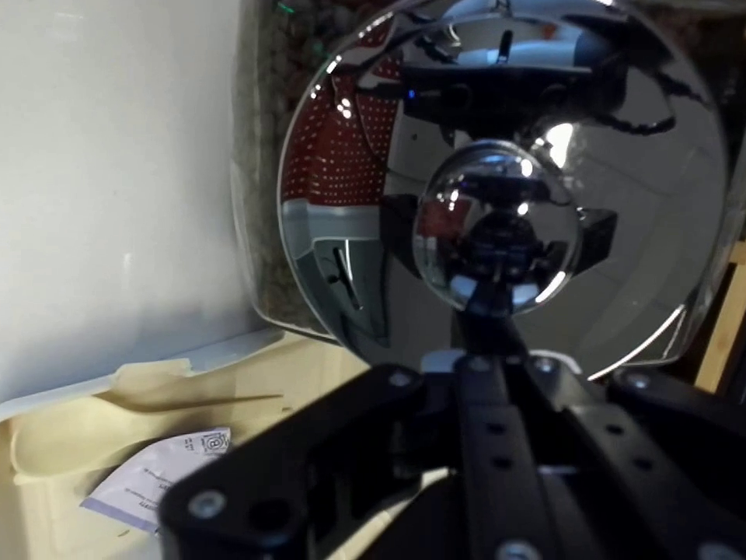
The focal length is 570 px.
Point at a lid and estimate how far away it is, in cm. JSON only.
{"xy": [505, 168], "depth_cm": 15.7}
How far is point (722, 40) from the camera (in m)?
0.175
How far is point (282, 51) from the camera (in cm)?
18.4
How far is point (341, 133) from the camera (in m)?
0.175
